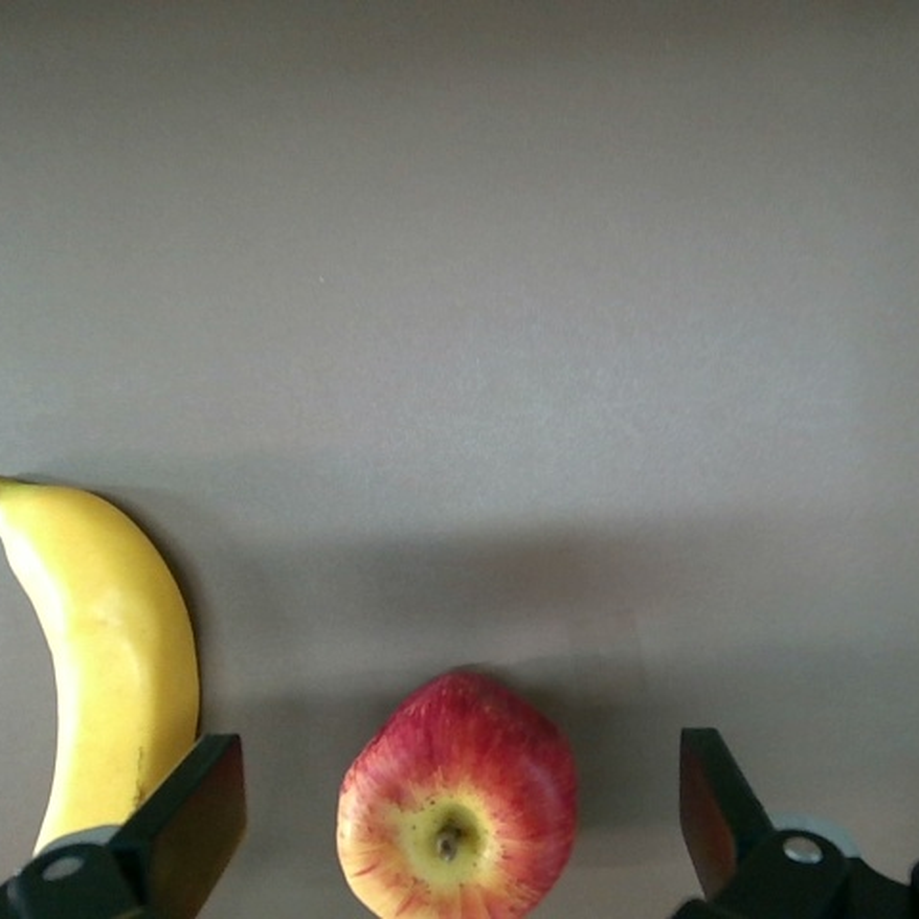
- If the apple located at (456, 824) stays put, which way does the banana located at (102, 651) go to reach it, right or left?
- Right
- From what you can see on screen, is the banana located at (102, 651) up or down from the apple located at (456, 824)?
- Up
